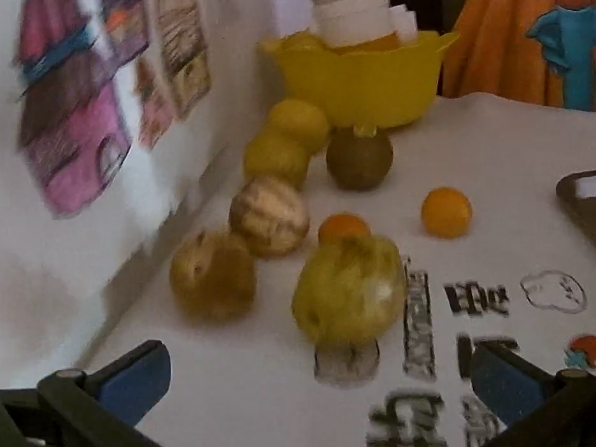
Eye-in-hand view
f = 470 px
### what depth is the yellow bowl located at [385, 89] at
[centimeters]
~45.2 centimeters.

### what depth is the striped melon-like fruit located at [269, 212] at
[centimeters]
~28.7 centimeters.

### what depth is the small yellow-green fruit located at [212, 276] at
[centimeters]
~24.0 centimeters.

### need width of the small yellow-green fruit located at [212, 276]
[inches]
~1.9 inches.

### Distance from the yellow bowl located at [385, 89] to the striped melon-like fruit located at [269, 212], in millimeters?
~230 millimeters.

